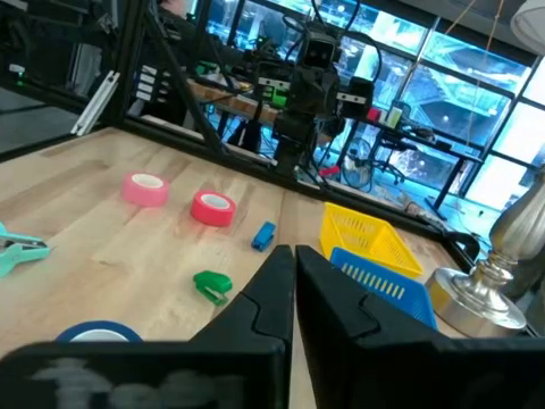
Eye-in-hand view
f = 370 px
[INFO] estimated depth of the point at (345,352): 6.2 cm.
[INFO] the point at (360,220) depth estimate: 59.5 cm.
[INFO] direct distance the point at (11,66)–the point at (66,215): 52.6 cm.
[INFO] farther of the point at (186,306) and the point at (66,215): The point at (66,215).
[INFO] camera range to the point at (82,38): 72.1 cm.
